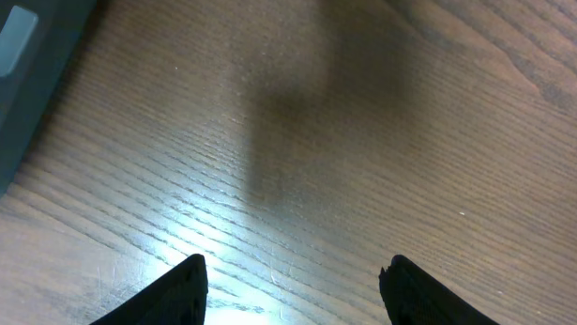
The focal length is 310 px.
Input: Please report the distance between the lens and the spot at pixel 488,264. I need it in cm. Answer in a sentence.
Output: Along the camera's viewing axis, the spot at pixel 488,264 is 18.7 centimeters out.
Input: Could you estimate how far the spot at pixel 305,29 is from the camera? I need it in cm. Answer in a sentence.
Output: As far as I can tell, the spot at pixel 305,29 is 16.9 centimeters from the camera.
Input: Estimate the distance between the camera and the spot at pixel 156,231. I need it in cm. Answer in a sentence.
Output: From where the picture was taken, the spot at pixel 156,231 is about 17.3 centimeters away.
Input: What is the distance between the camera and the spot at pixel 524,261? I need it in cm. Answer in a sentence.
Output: From the viewpoint of this photo, the spot at pixel 524,261 is 18.8 centimeters away.
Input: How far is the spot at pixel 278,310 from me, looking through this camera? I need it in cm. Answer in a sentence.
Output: The camera sees the spot at pixel 278,310 at a depth of 18.1 centimeters.
